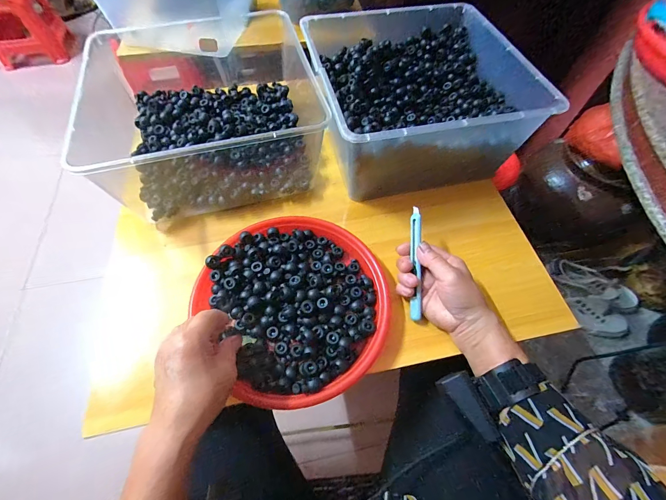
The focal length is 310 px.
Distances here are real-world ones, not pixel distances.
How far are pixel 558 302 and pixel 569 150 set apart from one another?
0.573 meters

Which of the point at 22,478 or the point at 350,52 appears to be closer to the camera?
the point at 350,52

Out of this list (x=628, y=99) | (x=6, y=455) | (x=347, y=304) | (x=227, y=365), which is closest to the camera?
(x=227, y=365)

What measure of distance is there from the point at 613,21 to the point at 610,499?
3.164 ft

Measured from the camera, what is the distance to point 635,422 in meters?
0.762

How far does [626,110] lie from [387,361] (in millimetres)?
585

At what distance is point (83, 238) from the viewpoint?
3.451 feet

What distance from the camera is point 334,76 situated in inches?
20.17

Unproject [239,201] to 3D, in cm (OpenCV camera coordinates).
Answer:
(-13.9, -7.2, 45.5)

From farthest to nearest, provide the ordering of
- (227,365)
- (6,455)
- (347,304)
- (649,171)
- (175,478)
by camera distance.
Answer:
(6,455), (649,171), (347,304), (227,365), (175,478)

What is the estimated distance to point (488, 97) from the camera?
496 mm

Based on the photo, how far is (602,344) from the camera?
0.844m

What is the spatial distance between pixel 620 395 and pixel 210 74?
1662 millimetres

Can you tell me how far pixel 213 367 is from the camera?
268mm

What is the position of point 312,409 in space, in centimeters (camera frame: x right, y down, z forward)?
(-5.2, 40.0, 76.5)

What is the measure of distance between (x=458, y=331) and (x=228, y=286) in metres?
0.283

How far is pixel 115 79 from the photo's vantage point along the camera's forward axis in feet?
3.867

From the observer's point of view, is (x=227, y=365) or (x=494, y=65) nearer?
(x=227, y=365)

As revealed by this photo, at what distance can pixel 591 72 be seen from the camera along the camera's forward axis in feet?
2.561

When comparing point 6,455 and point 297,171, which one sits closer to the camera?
point 297,171

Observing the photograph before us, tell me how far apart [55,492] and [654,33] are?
5.269 feet

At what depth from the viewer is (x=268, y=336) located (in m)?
0.367

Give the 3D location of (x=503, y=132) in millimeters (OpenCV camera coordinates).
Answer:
(230, -159, 420)
